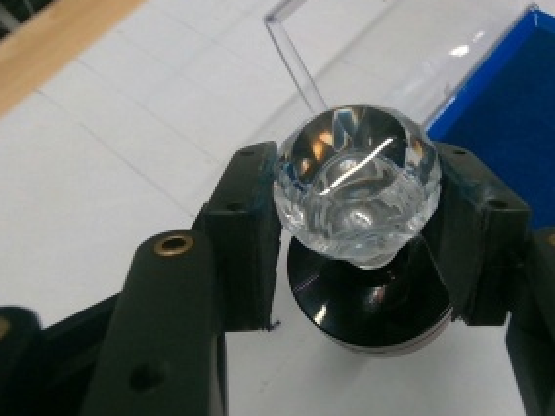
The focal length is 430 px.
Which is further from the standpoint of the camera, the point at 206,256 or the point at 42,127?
the point at 42,127

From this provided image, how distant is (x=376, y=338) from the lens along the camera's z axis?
0.112 metres

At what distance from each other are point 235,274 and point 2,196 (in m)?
0.221

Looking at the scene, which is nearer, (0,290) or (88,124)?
(0,290)

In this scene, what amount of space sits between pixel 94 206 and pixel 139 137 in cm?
4.5

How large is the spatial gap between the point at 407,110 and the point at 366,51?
48 millimetres

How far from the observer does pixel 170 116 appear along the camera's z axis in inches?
9.86

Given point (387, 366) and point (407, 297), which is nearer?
point (407, 297)

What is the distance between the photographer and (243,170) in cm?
9.8

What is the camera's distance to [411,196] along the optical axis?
0.089m

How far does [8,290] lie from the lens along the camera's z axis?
0.731ft

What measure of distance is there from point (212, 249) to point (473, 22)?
225 millimetres

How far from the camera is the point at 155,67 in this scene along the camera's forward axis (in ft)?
0.891

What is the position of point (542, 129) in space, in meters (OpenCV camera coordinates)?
(0.118, -0.035, 0.175)

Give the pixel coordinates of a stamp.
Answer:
(358, 178)

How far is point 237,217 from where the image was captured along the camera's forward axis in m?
0.080

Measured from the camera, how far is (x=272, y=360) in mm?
176

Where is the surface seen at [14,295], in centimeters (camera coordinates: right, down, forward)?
(-12.6, 4.2, 22.0)
